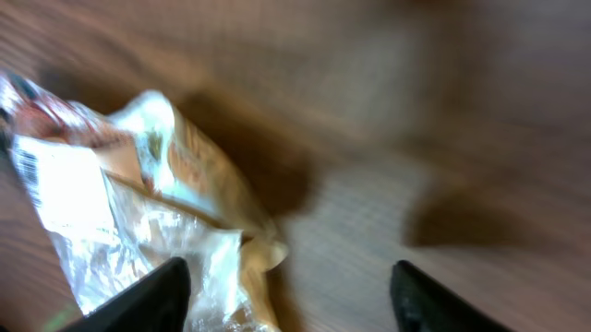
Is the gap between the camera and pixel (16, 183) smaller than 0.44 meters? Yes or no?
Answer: yes
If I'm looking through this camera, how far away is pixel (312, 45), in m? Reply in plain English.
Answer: Pixel (312, 45) sits 0.090 meters from the camera.
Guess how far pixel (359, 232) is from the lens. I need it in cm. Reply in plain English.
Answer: Pixel (359, 232) has a depth from the camera of 10.9 centimeters.
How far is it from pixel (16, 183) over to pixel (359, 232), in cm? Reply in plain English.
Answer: The distance separating pixel (16, 183) and pixel (359, 232) is roughly 22.5 centimeters.
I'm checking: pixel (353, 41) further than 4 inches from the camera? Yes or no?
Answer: no
